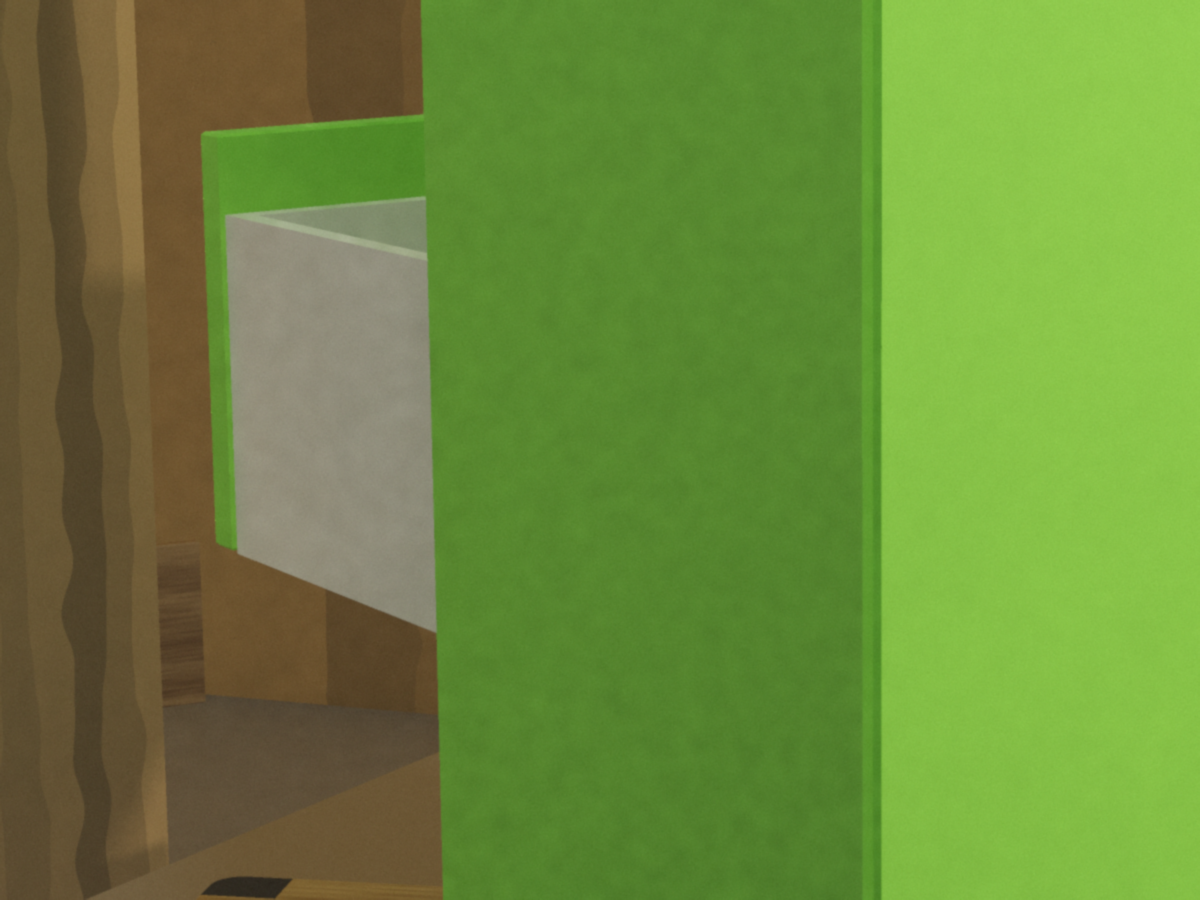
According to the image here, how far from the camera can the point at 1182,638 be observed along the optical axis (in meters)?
0.94

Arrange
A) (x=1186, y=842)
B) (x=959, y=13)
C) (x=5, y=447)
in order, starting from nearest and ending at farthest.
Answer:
(x=959, y=13) < (x=1186, y=842) < (x=5, y=447)

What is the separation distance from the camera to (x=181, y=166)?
4.50 m

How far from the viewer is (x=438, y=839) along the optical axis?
1.42 metres

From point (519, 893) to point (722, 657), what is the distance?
142 mm

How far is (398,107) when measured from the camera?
437.8 centimetres

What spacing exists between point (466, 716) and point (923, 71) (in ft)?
0.94

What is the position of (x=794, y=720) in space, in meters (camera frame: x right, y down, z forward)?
(0.050, 0.069, 0.914)

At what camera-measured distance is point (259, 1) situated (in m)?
4.42

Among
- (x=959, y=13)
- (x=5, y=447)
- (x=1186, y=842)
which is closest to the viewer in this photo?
(x=959, y=13)

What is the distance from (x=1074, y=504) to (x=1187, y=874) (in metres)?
0.11

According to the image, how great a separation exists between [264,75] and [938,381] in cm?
361.6

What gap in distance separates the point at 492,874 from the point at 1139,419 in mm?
258

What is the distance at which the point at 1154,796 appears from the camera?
94.2 cm

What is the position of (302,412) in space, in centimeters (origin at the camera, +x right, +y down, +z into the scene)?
(-9.6, -1.2, 115.3)

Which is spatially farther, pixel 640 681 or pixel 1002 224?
pixel 640 681

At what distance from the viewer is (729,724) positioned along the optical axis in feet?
3.08

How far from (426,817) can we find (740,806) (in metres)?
0.52

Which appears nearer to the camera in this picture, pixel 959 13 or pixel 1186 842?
pixel 959 13

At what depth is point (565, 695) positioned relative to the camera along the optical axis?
1010mm

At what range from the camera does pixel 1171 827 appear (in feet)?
3.11

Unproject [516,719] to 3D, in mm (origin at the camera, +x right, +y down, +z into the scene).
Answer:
(-24, 78, 1035)
